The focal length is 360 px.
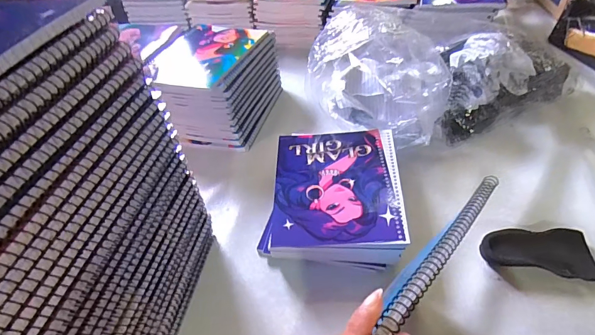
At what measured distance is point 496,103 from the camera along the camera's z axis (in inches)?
23.11

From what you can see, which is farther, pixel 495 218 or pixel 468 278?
pixel 495 218

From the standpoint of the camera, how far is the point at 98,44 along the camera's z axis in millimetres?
246

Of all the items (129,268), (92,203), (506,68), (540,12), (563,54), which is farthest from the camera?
(540,12)

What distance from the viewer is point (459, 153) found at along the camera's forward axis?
0.531 metres

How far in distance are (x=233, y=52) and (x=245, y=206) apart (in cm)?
26.3

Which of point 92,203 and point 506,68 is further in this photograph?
point 506,68

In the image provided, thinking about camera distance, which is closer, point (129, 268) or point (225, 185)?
point (129, 268)

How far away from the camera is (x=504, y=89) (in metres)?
0.571

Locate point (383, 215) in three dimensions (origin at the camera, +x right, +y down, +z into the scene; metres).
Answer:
(0.099, 0.055, 0.410)

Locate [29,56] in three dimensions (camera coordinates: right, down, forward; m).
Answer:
(-0.142, -0.059, 0.199)

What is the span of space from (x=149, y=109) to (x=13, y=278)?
0.151m

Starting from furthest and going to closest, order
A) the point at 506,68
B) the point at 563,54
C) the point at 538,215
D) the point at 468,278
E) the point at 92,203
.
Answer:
the point at 563,54
the point at 506,68
the point at 538,215
the point at 468,278
the point at 92,203

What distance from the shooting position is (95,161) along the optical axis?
24.2 cm

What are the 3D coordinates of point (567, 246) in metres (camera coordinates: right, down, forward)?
(0.304, 0.088, 0.395)

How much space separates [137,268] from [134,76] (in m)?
0.156

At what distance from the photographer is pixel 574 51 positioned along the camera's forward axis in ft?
2.202

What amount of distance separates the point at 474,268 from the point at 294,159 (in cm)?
25.7

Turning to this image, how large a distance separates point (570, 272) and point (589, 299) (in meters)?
0.029

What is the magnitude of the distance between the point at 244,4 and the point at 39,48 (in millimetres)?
650

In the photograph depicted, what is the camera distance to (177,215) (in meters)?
0.370

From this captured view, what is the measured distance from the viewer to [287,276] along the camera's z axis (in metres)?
0.422

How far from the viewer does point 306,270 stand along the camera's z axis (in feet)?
1.390
